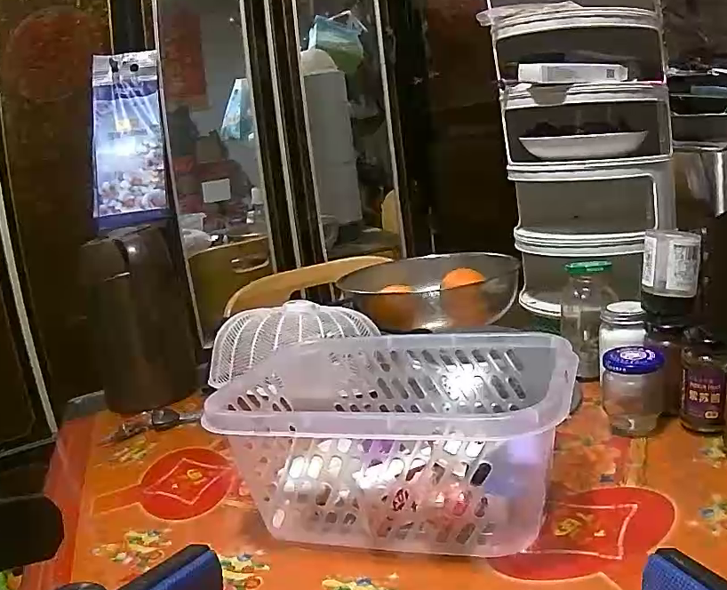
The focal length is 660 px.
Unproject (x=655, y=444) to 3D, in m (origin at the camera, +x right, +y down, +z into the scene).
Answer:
(0.293, 0.146, 0.606)

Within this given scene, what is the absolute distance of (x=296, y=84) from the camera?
148.0 centimetres

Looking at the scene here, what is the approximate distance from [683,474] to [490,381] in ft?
0.671

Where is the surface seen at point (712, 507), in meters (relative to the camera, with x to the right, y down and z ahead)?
(0.294, 0.174, 0.481)

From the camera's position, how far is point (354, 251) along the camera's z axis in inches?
63.86

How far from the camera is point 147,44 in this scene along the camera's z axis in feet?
4.371

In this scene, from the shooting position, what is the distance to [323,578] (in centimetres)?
48.8

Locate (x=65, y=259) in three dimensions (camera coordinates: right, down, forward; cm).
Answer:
(-64.0, -9.4, 132.0)

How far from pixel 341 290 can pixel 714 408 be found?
2.044 ft

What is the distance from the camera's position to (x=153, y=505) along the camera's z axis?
647 millimetres

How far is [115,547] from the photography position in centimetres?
57.2

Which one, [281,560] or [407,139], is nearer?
[281,560]

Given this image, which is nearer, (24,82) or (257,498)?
(257,498)

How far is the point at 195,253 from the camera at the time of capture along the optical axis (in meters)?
1.461

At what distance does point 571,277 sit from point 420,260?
0.443 m

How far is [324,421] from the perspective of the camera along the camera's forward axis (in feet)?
1.533

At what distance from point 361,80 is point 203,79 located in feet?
1.223

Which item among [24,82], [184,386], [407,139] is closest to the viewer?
[184,386]

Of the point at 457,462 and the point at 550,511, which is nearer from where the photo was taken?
the point at 457,462

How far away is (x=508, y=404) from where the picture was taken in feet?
1.966

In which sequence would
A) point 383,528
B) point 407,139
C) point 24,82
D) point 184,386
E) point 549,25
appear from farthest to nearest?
point 407,139
point 24,82
point 184,386
point 549,25
point 383,528

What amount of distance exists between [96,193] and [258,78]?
0.450m

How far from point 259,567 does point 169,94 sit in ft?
3.732
